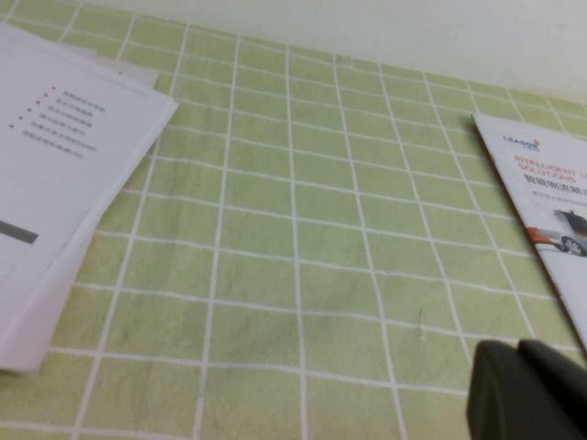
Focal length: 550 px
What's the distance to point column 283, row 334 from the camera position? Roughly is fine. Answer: 30 cm
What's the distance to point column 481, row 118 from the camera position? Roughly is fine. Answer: 54 cm
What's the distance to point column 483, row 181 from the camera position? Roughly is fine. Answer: 47 cm
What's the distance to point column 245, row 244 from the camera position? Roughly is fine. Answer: 34 cm
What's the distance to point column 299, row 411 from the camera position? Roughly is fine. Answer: 27 cm
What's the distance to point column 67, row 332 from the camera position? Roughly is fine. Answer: 27 cm
